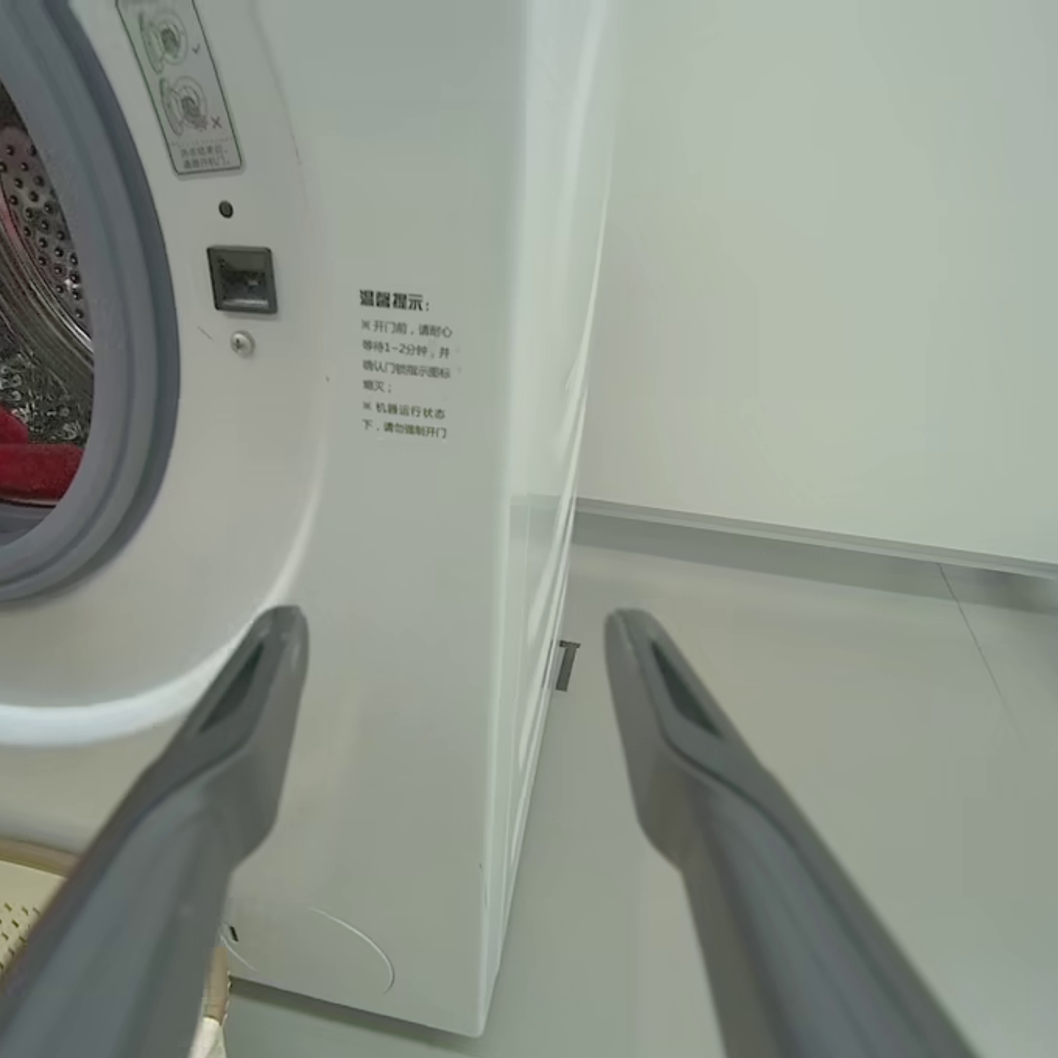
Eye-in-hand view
The true width of the printed notice at pixel (409, 356) is 3 cm.
Measured end to end, the printed notice at pixel (409, 356) is approximately 4 cm.
Measured point to point, the white washer at pixel (320, 399) and the printed notice at pixel (409, 356) are 4 cm apart.
